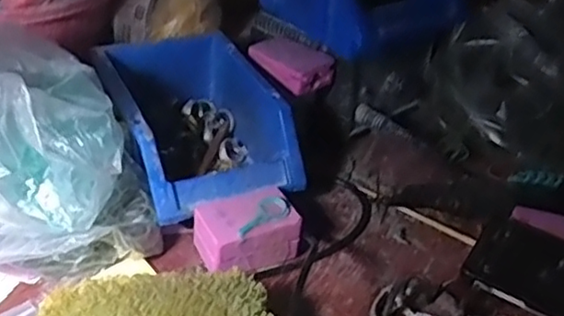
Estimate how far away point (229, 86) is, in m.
0.52
